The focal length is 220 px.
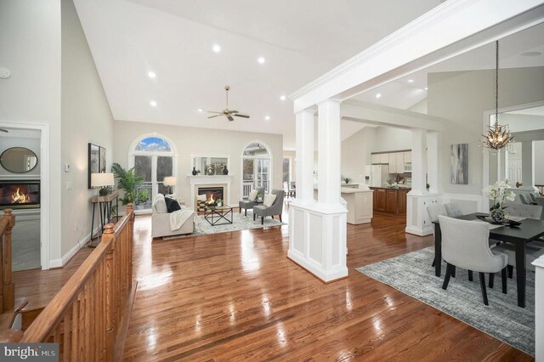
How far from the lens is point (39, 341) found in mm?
680

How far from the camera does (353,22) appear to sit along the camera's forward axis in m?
3.29

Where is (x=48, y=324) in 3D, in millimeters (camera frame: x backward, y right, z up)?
(-741, -743, -475)

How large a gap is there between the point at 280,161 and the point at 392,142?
4684 millimetres

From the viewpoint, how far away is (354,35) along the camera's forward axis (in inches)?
143

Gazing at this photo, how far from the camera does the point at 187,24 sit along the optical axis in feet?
13.9

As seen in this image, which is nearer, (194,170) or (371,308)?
(371,308)

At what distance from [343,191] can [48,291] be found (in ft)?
19.2

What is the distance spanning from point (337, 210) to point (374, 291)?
1054 mm

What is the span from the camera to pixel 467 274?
10.1ft

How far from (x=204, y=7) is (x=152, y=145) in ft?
18.2

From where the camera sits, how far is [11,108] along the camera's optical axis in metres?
3.09

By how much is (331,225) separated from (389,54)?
6.56ft

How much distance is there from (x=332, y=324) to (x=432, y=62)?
256 cm

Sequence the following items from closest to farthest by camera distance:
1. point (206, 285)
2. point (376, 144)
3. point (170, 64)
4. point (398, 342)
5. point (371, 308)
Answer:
1. point (398, 342)
2. point (371, 308)
3. point (206, 285)
4. point (170, 64)
5. point (376, 144)

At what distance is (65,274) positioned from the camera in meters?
3.10

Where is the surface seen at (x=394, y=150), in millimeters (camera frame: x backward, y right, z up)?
(-9062, 4985, 1225)

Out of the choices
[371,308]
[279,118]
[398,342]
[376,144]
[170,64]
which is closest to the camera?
[398,342]

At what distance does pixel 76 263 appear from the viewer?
3.46 metres

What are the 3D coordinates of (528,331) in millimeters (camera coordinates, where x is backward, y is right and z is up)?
(-1987, 2281, -1343)

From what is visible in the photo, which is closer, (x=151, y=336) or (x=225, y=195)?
(x=151, y=336)

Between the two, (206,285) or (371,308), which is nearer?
(371,308)

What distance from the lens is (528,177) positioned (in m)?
5.80
